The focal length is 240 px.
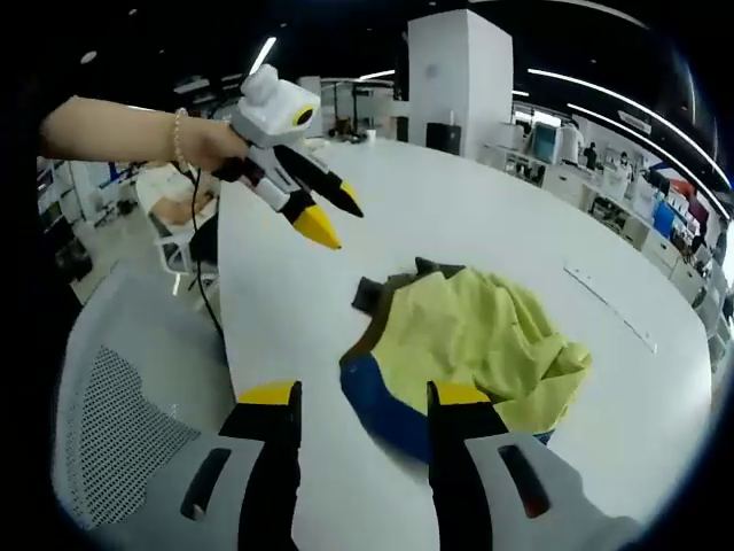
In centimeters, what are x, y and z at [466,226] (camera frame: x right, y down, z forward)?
(22.3, -10.8, 48.3)

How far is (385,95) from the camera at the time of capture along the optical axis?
229.24 inches

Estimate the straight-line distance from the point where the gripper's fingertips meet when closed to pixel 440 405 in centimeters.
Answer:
5.4

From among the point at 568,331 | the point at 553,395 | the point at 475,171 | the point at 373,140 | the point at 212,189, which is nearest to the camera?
the point at 553,395

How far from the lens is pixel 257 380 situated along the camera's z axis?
223 mm

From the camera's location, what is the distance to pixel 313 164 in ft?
0.835

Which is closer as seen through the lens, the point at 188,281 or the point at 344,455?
the point at 344,455

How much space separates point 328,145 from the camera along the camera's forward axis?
1379mm

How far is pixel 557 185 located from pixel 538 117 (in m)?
3.196

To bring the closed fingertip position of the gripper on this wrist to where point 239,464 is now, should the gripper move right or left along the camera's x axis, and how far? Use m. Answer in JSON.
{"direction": "left", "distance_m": 0.048}

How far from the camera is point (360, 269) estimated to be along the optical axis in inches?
14.62

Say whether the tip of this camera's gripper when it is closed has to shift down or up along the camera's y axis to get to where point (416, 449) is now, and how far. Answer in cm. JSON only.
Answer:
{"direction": "down", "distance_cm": 8.2}

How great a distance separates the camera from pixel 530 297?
0.884 ft

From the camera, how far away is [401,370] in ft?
0.751

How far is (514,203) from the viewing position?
616mm

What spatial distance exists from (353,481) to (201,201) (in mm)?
1310

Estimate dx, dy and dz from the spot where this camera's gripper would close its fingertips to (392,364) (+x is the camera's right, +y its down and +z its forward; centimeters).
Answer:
(2.0, 3.4, 10.8)

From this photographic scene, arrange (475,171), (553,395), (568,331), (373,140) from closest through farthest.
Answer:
(553,395) → (568,331) → (475,171) → (373,140)

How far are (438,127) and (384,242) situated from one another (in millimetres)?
2502

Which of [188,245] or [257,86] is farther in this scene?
[188,245]

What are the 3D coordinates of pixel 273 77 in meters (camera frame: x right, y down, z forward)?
(-0.084, -0.188, 0.160)

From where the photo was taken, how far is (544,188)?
167.9cm

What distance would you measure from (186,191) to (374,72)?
7.048 metres

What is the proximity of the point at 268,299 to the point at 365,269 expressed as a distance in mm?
150

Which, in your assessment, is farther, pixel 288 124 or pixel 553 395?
pixel 288 124

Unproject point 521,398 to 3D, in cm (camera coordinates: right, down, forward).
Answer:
(13.4, 10.3, 15.4)

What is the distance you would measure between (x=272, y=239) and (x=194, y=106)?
8.618 meters
